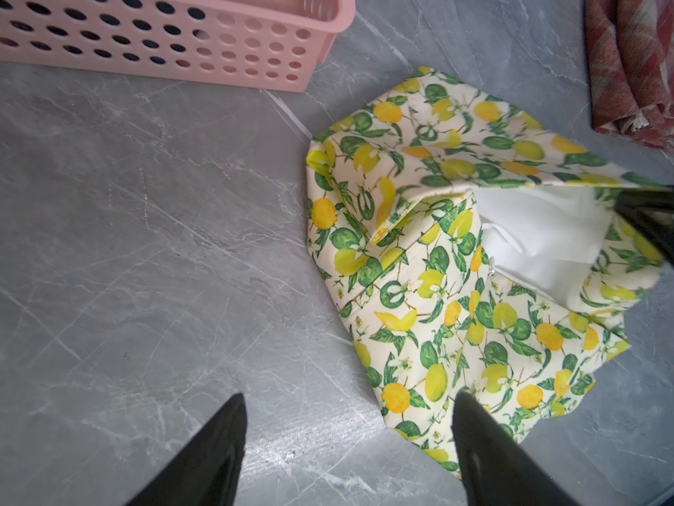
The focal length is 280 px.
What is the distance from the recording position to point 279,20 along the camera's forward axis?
15.7 centimetres

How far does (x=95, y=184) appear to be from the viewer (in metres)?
0.199

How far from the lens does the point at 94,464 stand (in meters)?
0.193

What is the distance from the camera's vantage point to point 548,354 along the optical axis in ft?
0.764

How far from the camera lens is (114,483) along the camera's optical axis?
195mm

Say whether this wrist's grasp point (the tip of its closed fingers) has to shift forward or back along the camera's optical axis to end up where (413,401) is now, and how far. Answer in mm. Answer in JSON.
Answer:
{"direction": "forward", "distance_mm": 117}

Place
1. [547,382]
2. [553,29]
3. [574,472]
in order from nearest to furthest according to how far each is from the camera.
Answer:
[547,382] < [574,472] < [553,29]

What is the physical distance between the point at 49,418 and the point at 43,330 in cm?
5.1

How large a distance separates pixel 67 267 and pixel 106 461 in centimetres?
12.0

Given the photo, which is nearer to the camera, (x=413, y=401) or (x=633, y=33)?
(x=413, y=401)

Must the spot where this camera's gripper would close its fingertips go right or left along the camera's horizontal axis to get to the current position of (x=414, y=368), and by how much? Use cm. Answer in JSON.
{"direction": "right", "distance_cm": 5.4}

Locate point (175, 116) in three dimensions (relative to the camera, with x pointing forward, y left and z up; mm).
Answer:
(215, 119, 95)

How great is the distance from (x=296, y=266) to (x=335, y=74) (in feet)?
0.543

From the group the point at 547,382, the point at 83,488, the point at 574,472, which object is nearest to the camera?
the point at 83,488

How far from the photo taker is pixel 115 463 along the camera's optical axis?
0.196 m

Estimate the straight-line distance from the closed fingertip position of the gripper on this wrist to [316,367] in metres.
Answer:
0.149

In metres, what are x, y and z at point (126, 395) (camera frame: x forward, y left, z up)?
(0.199, 0.140, -0.089)

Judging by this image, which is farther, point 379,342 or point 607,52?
point 607,52

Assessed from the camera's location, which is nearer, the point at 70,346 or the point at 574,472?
the point at 70,346

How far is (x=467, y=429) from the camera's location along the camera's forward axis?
87 mm

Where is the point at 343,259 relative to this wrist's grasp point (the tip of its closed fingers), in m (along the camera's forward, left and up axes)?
(0.120, -0.001, 0.045)

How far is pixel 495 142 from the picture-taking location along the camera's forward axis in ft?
0.680

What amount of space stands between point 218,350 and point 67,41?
0.658 feet

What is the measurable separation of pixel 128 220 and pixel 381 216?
0.173 meters

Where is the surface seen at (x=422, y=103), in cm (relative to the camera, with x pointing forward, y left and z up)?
(23.0, -7.1, 11.6)

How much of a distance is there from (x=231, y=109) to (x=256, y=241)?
9.9 cm

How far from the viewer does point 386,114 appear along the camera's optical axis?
22.6 centimetres
